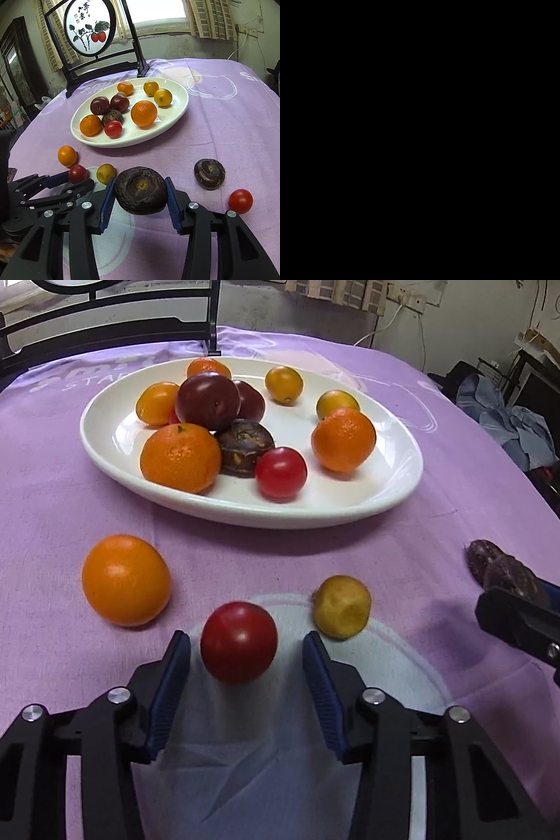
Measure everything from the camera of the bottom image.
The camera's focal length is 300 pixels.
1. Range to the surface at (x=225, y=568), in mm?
Estimated at 145 millimeters.
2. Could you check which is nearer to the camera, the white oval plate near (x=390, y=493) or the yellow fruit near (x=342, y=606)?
Should be the yellow fruit.
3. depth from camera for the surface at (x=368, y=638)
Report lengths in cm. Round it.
That's 14 centimeters.
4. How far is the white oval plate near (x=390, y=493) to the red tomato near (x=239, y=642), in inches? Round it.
That's roughly 5 inches.
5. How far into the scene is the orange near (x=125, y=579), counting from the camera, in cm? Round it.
Somewhere near 10 centimeters.
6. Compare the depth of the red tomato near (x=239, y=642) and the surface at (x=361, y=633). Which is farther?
My answer is the surface at (x=361, y=633).
